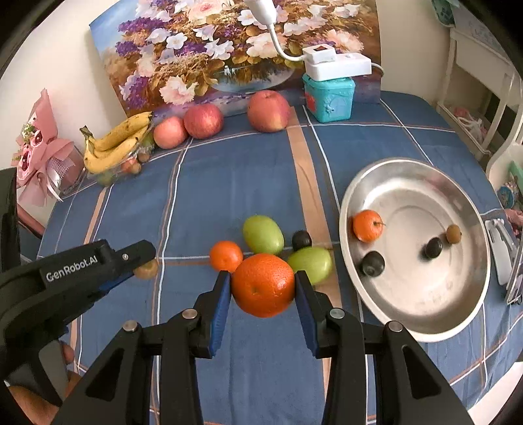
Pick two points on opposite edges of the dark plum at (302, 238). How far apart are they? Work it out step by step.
Actual span ≈ 2.1 cm
Edges: (291, 242), (310, 236)
Apparent span = sqrt((310 - 291)^2 + (242 - 236)^2) = 20 px
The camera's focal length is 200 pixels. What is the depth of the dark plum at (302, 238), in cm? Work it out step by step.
Distance = focal length * actual span / apparent span = 200 * 2.1 / 20 = 21.0 cm
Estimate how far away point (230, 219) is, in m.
0.260
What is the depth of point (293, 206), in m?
0.251
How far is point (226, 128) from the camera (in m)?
0.367
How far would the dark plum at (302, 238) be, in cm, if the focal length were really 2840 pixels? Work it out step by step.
Distance = focal length * actual span / apparent span = 2840 * 2.1 / 20 = 298.2 cm
